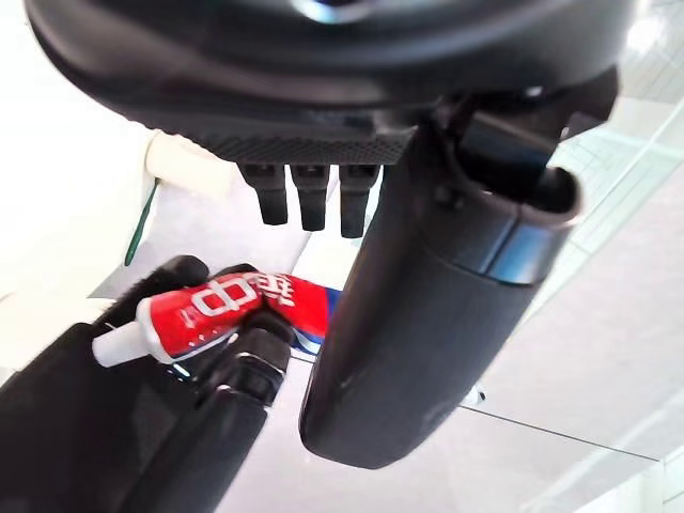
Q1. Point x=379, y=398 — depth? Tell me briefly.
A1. 7.4 centimetres or so.

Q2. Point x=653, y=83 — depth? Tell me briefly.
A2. 50.1 centimetres or so.

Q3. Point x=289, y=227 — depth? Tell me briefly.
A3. 61.3 centimetres or so.

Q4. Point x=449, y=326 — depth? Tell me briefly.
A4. 6.1 centimetres or so.

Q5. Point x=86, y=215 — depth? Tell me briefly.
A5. 36.2 centimetres or so.

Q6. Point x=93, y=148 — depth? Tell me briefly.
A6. 42.2 centimetres or so.

